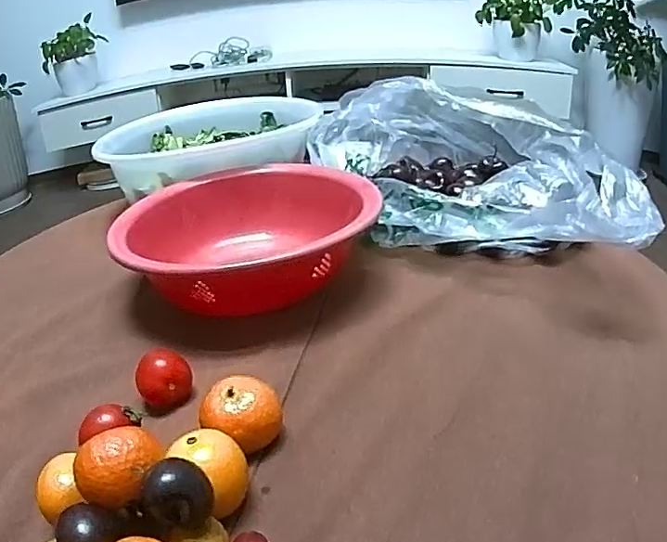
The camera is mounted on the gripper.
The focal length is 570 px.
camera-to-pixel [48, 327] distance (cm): 36.5
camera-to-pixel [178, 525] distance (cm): 19.3
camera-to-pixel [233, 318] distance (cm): 35.3
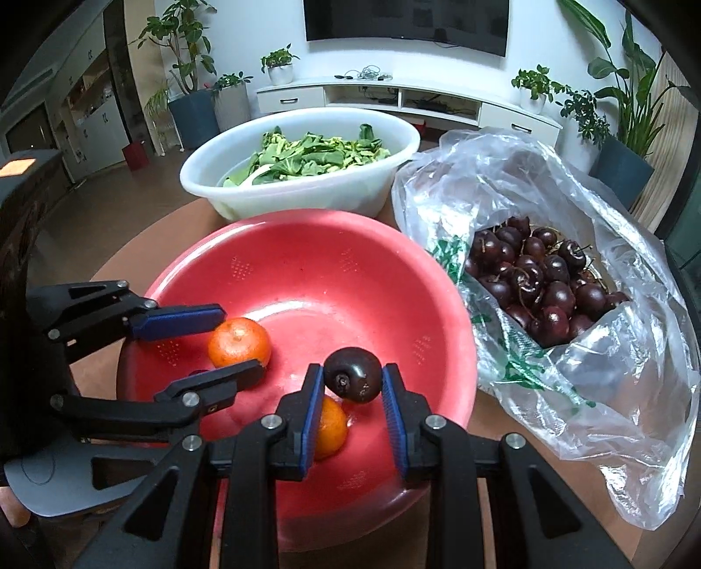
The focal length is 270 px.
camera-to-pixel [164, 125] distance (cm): 159.8
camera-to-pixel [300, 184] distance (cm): 14.7
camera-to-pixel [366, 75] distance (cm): 124.6
